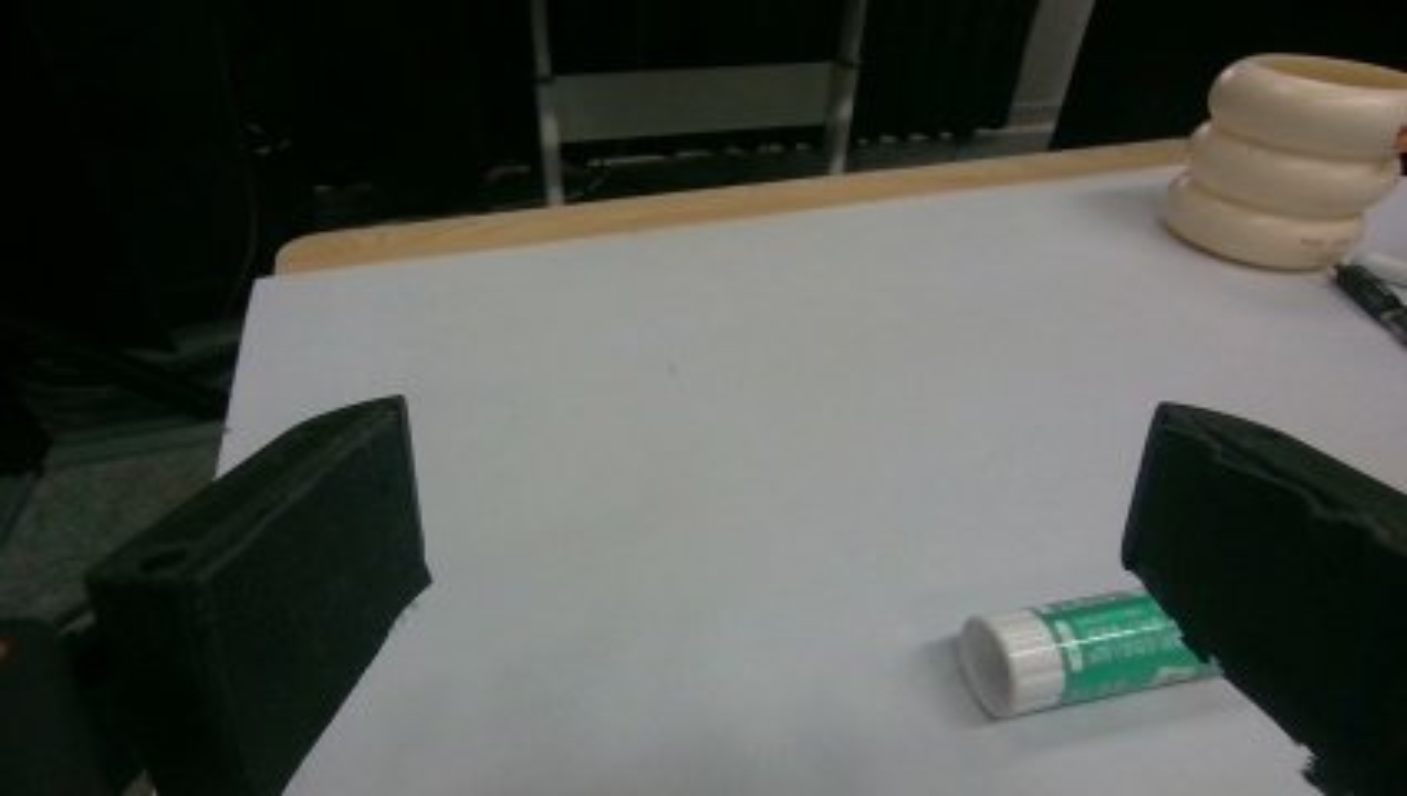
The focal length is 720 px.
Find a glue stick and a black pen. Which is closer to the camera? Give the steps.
Glue stick: pixel (1076, 651), depth ~ 18.3 cm
Black pen: pixel (1355, 280), depth ~ 39.1 cm
Comparison: 18.3 < 39.1
Closer: glue stick
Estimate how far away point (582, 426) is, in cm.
28.3
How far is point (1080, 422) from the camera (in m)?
0.296
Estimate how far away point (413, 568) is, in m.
0.086
